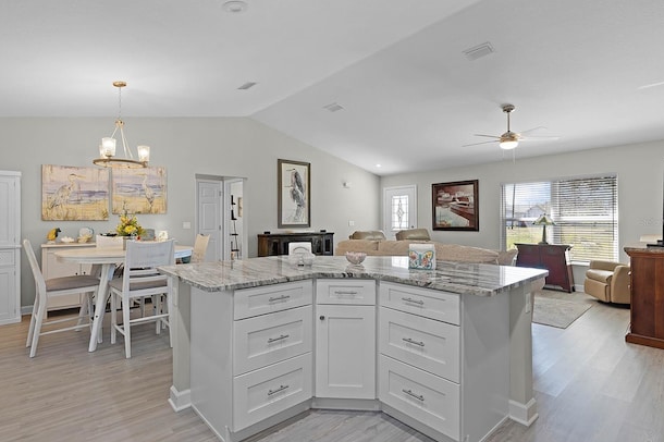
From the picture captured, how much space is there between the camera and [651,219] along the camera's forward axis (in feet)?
17.9

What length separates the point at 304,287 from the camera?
2187 millimetres

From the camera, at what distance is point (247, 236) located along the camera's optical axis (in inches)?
267

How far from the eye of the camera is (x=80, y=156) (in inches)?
200

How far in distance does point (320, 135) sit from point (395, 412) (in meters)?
5.74

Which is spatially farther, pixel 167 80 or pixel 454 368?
pixel 167 80

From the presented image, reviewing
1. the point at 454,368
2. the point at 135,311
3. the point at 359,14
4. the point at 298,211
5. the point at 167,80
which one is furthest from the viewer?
the point at 298,211

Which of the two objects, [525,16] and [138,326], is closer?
[525,16]

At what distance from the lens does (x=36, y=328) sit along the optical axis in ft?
10.4

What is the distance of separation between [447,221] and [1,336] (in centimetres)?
750

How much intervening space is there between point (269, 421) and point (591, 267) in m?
5.78

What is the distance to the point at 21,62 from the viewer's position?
3083 millimetres

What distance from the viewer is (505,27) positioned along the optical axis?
3.27m

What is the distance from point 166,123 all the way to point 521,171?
644 cm

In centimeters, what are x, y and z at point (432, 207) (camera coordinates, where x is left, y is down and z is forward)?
(-232, -31, 824)

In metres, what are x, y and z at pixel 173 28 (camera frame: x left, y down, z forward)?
(1.28, -1.55, 2.87)

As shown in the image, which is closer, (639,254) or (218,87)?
(639,254)

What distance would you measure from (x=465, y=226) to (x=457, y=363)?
6.32m

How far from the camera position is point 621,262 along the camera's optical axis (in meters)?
5.73

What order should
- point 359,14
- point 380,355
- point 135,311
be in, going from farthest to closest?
1. point 135,311
2. point 359,14
3. point 380,355

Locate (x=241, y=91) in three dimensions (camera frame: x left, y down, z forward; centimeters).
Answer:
(125, -178, 492)

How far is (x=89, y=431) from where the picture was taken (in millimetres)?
2056

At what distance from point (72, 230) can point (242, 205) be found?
282 centimetres
